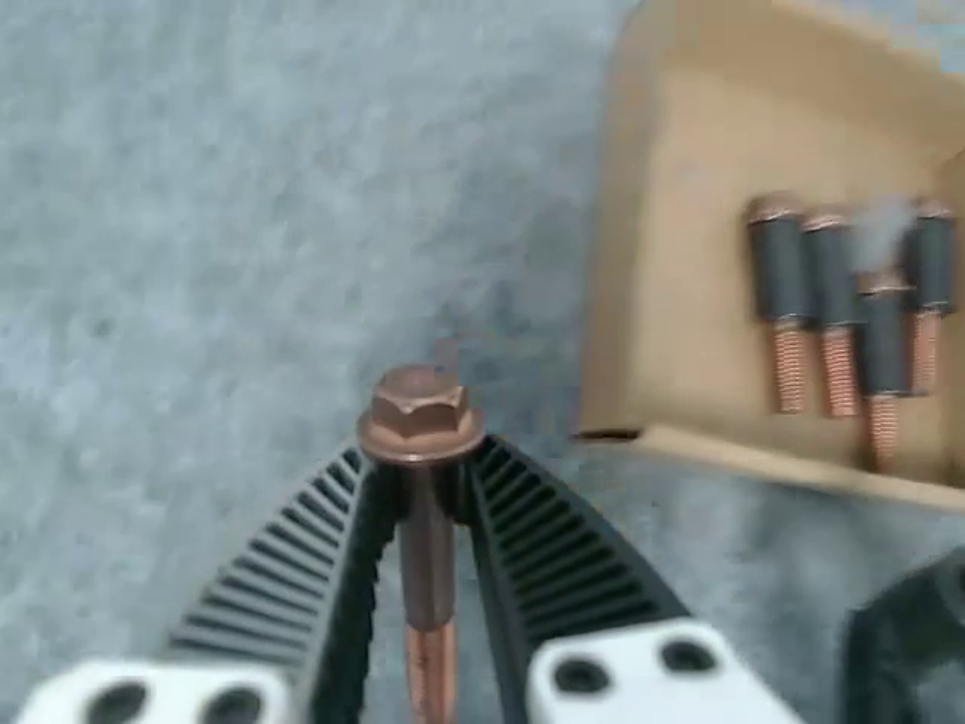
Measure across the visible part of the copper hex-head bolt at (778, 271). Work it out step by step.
Physical size: about 7.8 cm
Endpoints: (771, 194), (793, 411)
Size in the image = sqrt((793 - 771)^2 + (411 - 194)^2) = 218 px
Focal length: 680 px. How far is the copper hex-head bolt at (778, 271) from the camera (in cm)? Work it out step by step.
Distance from the camera = focal length * physical size / size in the image = 680 * 7.8 / 218 = 24.3 cm
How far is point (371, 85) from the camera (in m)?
0.223
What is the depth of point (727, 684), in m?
0.072
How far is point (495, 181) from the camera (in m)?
0.226
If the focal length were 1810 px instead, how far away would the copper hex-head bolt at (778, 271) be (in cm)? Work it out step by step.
Distance from the camera = focal length * physical size / size in the image = 1810 * 7.8 / 218 = 64.8 cm
